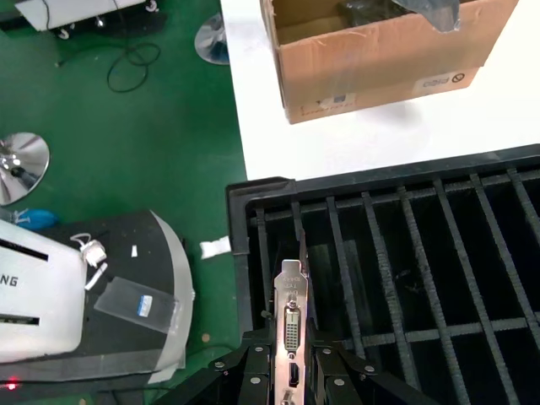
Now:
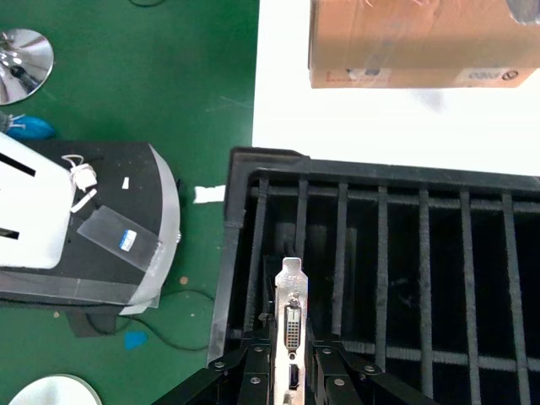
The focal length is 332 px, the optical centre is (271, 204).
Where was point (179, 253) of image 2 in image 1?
[196, 311]
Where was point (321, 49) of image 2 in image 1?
[288, 90]
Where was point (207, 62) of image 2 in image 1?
[190, 126]
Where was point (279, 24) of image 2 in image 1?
[248, 79]
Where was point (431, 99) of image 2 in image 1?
[397, 112]
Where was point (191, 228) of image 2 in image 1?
[203, 284]
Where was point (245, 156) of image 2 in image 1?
[238, 191]
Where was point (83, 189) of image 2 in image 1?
[95, 265]
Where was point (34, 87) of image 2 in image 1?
[33, 183]
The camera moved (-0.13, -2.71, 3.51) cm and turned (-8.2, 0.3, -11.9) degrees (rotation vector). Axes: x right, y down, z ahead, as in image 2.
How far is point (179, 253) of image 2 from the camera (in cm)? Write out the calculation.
In image 1: (196, 311)
Lens distortion: small
Without the rotation = (196, 311) rotated by (8.2, -0.3, 11.9) degrees = (182, 244)
Disparity in y = 244 − 253 = -9 px, too small to triangulate
Depth by eye ≈ 115.4 cm
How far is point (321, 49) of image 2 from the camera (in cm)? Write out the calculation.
In image 1: (288, 90)
Lens distortion: small
Without the rotation = (288, 90) rotated by (8.2, -0.3, 11.9) degrees = (317, 40)
Disparity in y = 40 − 49 = -9 px, too small to triangulate
Depth by eye ≈ 42.7 cm
